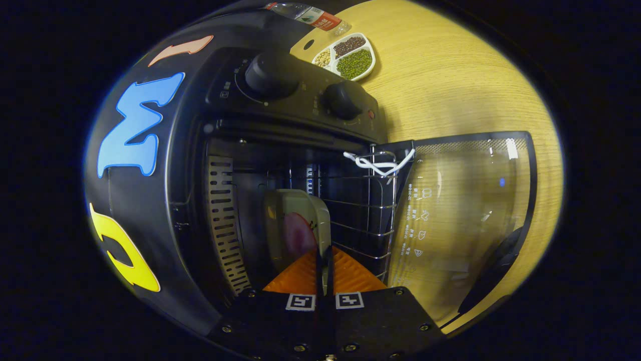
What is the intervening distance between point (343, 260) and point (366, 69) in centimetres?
25.8

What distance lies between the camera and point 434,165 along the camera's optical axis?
0.128 m

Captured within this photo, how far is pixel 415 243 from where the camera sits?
0.481 feet

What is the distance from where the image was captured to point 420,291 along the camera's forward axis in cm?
12.9

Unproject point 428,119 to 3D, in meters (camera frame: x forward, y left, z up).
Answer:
(0.126, -0.111, 0.076)

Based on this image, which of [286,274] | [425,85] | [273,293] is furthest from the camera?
[425,85]

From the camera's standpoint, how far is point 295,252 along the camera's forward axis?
185 millimetres

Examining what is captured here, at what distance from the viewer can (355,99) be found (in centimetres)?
10.6

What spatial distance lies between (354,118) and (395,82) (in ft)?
0.353

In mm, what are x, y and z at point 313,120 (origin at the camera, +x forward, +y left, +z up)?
(100, 5, 49)

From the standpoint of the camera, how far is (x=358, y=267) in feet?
0.333

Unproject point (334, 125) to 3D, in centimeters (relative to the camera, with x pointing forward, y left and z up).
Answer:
(11.1, -0.9, 4.9)

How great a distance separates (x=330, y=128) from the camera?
4.33 inches

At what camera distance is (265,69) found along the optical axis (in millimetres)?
61

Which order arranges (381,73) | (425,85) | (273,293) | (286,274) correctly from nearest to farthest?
(273,293) → (286,274) → (425,85) → (381,73)

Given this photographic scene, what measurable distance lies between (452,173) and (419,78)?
0.128 meters

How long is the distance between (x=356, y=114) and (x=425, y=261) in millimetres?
186

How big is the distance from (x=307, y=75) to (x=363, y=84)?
0.435 feet

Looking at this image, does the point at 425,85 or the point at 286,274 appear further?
the point at 425,85

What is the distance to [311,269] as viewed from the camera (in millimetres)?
103

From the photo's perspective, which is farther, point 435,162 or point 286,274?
point 435,162

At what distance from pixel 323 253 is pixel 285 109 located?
0.424 feet
